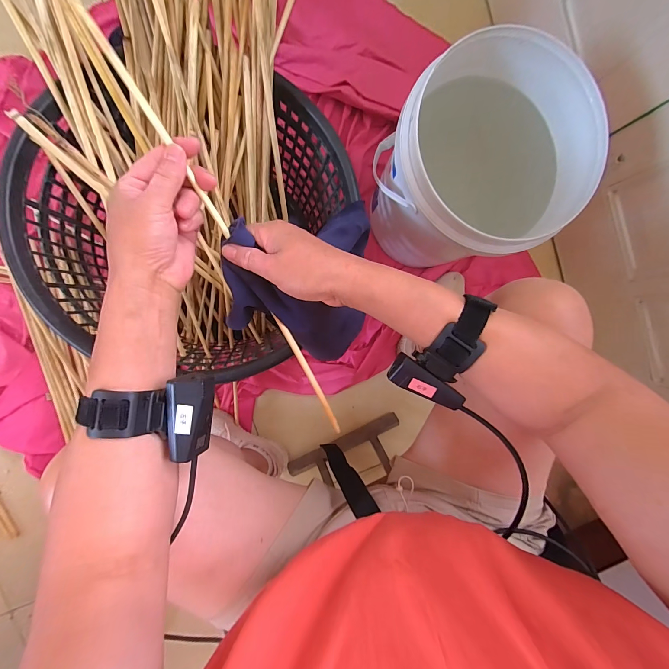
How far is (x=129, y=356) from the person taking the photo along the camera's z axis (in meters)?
0.246

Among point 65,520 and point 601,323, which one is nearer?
point 65,520

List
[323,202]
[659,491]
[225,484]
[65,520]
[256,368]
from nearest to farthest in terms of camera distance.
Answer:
[659,491]
[65,520]
[225,484]
[256,368]
[323,202]

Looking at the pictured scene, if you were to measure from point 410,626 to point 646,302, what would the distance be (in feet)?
2.439

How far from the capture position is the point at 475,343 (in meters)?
0.253

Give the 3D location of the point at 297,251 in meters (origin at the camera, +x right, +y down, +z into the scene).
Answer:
(-0.031, -0.068, 0.259)

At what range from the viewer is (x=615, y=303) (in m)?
0.664

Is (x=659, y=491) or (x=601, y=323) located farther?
(x=601, y=323)

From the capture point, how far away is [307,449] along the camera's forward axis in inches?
28.51

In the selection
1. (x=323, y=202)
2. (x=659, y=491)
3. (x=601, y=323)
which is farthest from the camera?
(x=601, y=323)

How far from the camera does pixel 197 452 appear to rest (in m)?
0.267

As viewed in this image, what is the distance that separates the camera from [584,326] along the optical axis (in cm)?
29.7

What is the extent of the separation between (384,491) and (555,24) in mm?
921

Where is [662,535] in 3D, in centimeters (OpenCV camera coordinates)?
(17.2, 10.6, 16.5)

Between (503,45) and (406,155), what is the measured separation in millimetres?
210

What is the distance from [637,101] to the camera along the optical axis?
21.13 inches

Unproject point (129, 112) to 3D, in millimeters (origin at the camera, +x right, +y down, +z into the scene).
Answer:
(-286, -309, 438)

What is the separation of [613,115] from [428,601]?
81.6 centimetres

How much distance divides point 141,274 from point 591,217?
826 mm

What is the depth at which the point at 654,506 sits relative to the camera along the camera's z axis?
0.563 ft

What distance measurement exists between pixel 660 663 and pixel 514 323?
191 mm

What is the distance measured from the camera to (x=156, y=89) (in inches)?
17.42
